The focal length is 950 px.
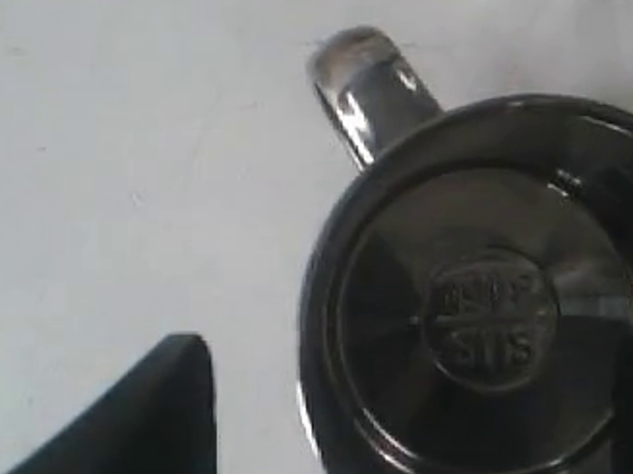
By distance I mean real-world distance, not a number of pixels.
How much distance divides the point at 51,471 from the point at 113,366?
0.491ft

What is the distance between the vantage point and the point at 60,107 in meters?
0.241

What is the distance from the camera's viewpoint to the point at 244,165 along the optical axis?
0.238 meters

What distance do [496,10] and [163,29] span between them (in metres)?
0.085

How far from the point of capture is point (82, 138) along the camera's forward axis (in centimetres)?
24.0

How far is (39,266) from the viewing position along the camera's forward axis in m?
0.239

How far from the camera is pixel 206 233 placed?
9.36 inches

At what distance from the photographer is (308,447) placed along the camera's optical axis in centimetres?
23.4

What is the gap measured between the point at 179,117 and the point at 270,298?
0.051 metres

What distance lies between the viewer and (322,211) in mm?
237

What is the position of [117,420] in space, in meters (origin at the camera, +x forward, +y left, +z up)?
(0.098, 0.019, -0.018)

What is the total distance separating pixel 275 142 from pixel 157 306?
0.160ft

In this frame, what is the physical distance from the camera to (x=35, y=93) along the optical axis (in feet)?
0.791

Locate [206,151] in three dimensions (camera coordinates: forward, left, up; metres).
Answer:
(0.239, 0.027, 0.021)

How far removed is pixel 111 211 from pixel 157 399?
138mm

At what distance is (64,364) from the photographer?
23.7cm

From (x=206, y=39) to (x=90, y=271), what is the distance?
2.50 inches

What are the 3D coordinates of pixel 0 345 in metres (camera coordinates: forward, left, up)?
(0.238, 0.074, -0.025)
